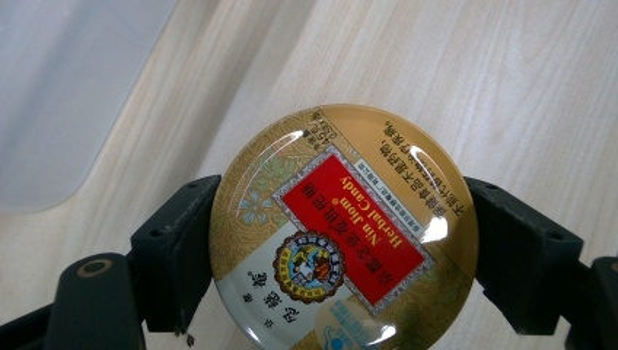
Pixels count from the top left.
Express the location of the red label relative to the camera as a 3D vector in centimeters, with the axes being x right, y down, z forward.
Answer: [0.5, 0.6, 7.6]
